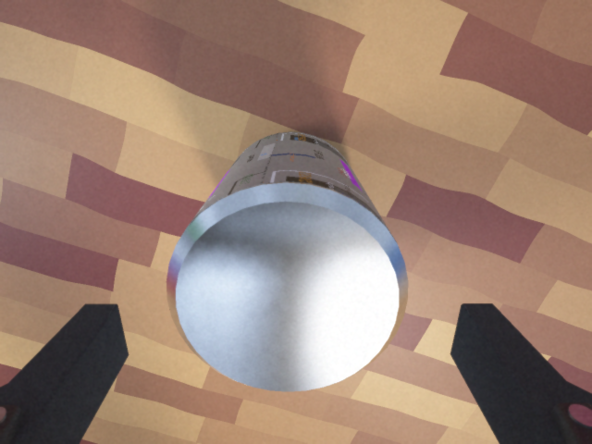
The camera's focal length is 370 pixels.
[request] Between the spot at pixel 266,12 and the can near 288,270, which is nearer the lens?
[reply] The can near 288,270.
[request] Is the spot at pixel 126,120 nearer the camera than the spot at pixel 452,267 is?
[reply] Yes.
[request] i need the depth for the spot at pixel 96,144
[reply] 202 millimetres.
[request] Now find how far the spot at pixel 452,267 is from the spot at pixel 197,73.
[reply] 185 millimetres.
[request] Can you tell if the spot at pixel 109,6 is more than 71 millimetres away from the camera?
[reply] Yes.
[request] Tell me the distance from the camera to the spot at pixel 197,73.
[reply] 189 millimetres.
